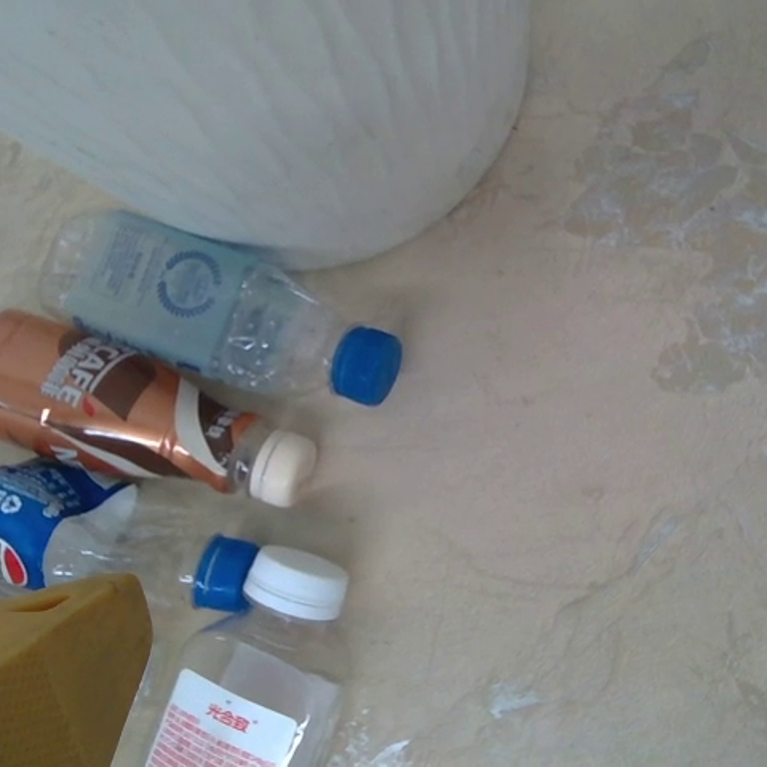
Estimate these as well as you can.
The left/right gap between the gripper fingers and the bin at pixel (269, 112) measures six centimetres left.
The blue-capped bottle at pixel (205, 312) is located twenty centimetres from the end effector's fingertips.
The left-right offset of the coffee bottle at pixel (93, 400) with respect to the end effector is fifteen centimetres left.
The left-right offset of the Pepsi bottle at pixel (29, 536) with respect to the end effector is seventeen centimetres left.
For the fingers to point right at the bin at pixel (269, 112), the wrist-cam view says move up.
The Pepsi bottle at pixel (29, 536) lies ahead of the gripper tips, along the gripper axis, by twelve centimetres.
